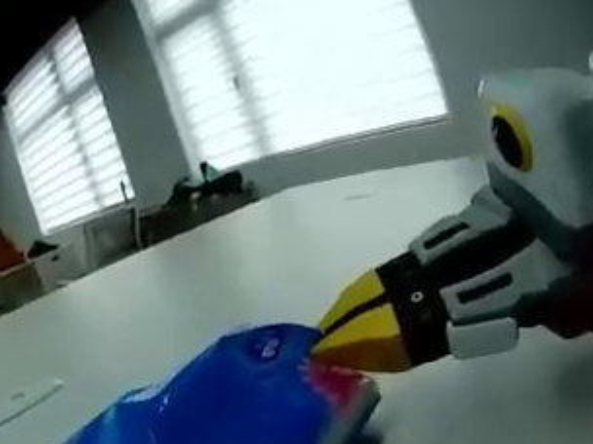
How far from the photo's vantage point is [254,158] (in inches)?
100.51

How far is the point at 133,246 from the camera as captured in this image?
2.55 meters

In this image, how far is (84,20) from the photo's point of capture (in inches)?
111.15

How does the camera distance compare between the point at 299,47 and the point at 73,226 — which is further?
the point at 73,226

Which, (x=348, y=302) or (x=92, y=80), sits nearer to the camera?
(x=348, y=302)

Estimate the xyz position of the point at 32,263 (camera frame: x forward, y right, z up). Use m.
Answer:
(2.602, -1.948, -0.265)

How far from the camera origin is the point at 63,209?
3.53m

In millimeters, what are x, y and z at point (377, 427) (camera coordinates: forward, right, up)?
(200, 49, -106)

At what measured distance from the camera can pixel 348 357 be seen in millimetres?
195

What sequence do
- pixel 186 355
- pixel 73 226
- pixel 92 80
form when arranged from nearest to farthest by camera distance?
pixel 186 355 → pixel 92 80 → pixel 73 226

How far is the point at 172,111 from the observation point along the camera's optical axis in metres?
2.68

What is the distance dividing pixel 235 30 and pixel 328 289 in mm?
2326

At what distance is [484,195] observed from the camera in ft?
0.70

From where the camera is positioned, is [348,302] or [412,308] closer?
[412,308]

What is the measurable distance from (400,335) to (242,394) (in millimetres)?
77

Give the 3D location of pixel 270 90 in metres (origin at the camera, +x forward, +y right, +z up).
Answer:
(2.381, -0.124, 0.786)

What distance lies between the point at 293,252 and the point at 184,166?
88.62 inches

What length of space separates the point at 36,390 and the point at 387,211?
0.67 metres

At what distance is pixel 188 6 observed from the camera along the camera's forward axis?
244.5 centimetres

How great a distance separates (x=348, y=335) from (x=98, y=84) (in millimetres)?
3349

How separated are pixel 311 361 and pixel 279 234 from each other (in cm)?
66.3

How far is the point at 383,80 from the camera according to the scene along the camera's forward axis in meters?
2.06

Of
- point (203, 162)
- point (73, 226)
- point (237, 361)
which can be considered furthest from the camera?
point (73, 226)
